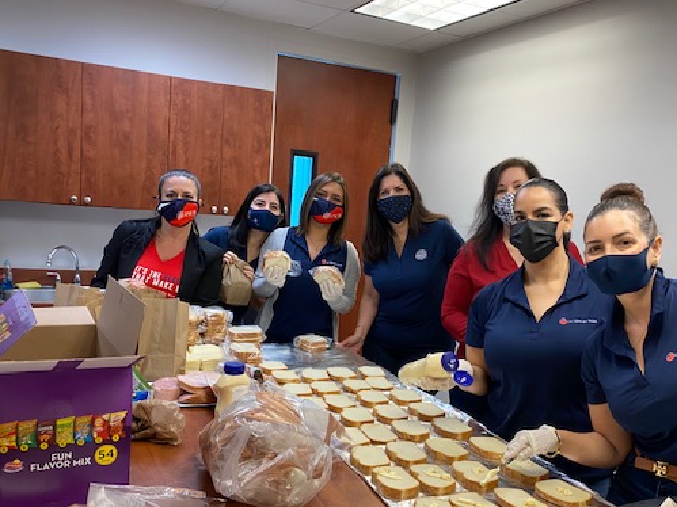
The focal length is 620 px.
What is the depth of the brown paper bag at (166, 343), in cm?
192.2
